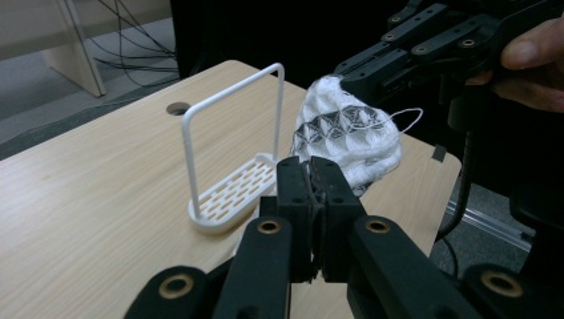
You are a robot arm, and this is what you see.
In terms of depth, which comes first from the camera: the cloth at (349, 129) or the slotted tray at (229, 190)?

cloth

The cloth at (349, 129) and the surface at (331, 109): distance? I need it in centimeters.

1.6

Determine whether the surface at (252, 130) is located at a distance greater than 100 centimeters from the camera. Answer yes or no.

no

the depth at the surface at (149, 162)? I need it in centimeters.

47.1

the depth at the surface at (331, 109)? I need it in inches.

6.0

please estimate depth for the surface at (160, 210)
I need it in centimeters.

40.8

